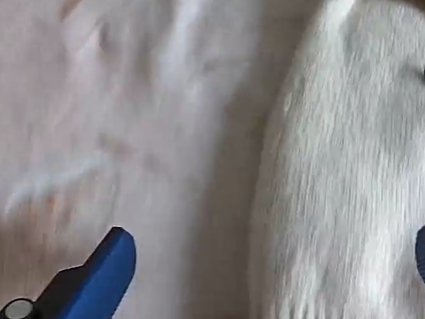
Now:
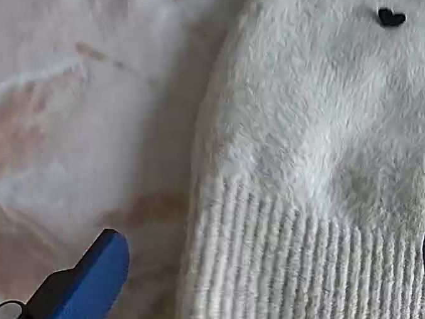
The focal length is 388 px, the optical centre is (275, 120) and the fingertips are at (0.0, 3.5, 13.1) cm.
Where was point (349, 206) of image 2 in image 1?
[410, 308]
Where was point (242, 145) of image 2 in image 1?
[303, 266]
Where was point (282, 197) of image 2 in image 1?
[347, 316]
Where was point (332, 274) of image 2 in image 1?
out of view
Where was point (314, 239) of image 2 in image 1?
out of view
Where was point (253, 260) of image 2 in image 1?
out of view
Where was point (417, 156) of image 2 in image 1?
out of view
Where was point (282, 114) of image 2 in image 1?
[341, 220]
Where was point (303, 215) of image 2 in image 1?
out of view
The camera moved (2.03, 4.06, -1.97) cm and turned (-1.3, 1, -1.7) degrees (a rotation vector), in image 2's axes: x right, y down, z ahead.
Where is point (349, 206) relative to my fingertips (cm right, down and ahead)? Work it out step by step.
Match in image 1: (410, 308)
Lens distortion: too large to triangulate
Estimated depth ≈ 16.3 cm
Right of the camera = (x − centre x) × depth ÷ focal length = (349 − 275) × 16.3 ÷ 388 = 3.1 cm
Down from the camera = (y − centre y) × depth ÷ focal length = (206 − 120) × 16.3 ÷ 388 = 3.6 cm
From the fingertips = (right, down, depth) − fingertips = (3.1, 3.6, 16.3) − (0.0, 3.5, 13.1) = (3.1, 0.1, 3.2) cm
Would closing now pinch that exact spot? no
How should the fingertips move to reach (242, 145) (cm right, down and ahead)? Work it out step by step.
Match in image 1: (303, 266)
Lens distortion: small
Without the rotation = (303, 266) rotated by (1.3, -1, 1.7) degrees = (292, 257)
Parallax in y = 257 − 145 = 112 px
Pixels from centre = 257 − 120 = 137 px
Depth = (focal length × move down − pixels from centre × move ahead) ÷ parallax = (388 × 4.06 − 137 × (-1.97)) ÷ 112 = (1575.28 − (-269.89)) ÷ 112 = 1845.17 ÷ 112 = 16.5 cm
Right of the camera = (x − centre x) × depth ÷ focal length = (242 − 275) × 16.5 ÷ 388 = -1.4 cm
Down from the camera = (y − centre y) × depth ÷ focal length = (145 − 120) × 16.5 ÷ 388 = 1.1 cm
From the fingertips = (right, down, depth) − fingertips = (-1.4, 1.1, 16.5) − (0.0, 3.5, 13.1) = (-1.4, -2.4, 3.4) cm
Would closing now pinch that exact spot? no
